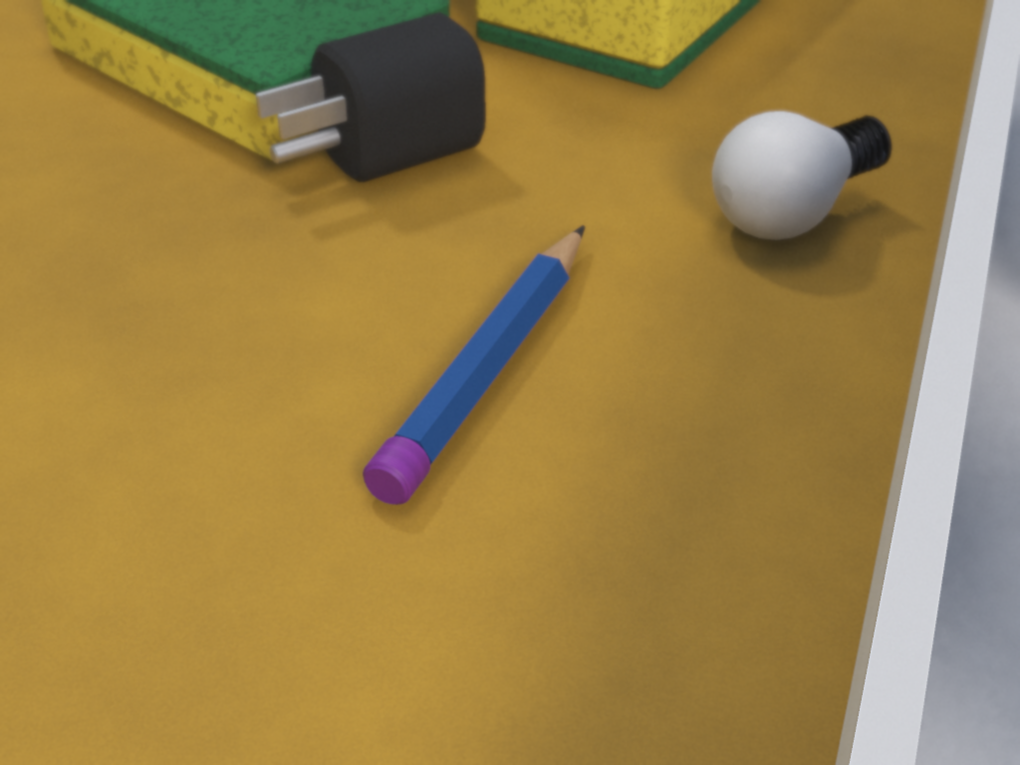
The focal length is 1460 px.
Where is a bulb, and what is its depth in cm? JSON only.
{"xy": [792, 169], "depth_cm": 34.2}
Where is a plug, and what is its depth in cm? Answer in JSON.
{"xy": [384, 99], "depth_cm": 36.5}
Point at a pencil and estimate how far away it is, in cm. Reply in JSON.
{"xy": [468, 377], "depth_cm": 30.6}
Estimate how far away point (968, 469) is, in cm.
29.4
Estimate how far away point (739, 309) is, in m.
0.341
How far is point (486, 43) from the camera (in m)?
0.448
